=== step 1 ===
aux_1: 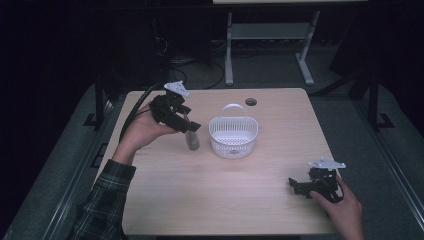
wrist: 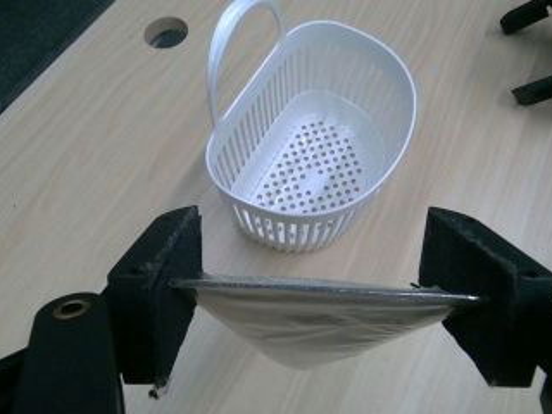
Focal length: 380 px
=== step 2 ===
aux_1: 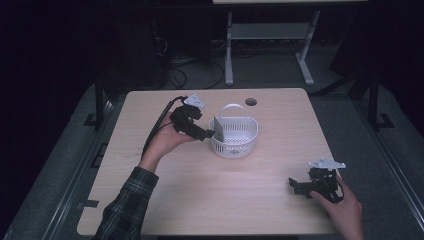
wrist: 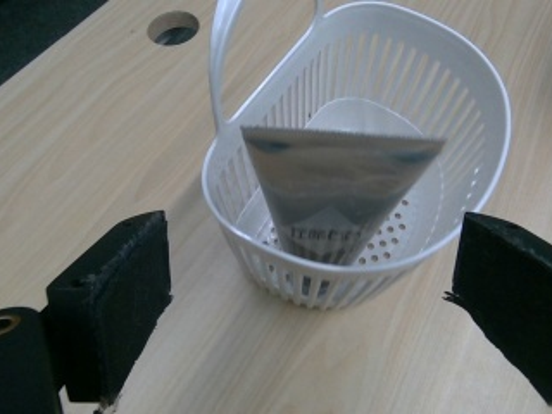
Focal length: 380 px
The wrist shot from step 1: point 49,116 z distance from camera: 0.377 metres
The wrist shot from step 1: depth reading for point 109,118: 0.374 metres
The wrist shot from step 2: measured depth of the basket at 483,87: 0.188 metres
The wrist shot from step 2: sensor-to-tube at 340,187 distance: 0.135 metres
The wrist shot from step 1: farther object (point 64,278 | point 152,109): Point 152,109
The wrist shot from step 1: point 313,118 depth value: 0.359 metres
